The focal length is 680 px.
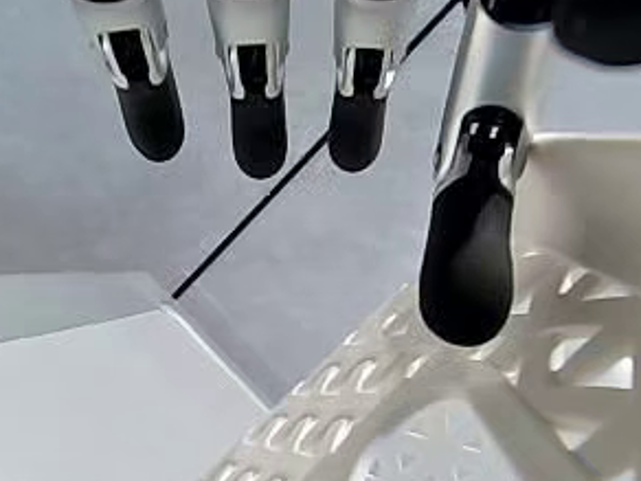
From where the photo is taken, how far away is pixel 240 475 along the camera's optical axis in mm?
177

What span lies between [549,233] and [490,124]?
1.9 centimetres

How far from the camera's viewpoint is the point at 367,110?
17.5 centimetres

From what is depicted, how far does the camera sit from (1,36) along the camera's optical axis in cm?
53.9

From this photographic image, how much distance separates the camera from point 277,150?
7.86 inches

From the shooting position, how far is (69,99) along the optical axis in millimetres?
534

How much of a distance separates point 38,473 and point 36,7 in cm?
42.2

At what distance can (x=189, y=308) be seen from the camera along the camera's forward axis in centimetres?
52.1

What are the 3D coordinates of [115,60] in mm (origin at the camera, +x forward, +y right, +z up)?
(142, -40, 35)

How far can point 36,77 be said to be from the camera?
536mm

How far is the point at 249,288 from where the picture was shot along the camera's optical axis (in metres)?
0.524

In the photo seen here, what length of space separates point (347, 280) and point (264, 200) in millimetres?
87

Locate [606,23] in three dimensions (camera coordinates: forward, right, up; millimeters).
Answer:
(84, 33, 25)

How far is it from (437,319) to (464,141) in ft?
0.081

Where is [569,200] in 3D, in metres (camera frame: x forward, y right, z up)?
(0.089, 0.032, 0.005)

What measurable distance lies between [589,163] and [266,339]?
0.452 m

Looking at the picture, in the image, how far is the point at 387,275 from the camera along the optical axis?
1.713 ft
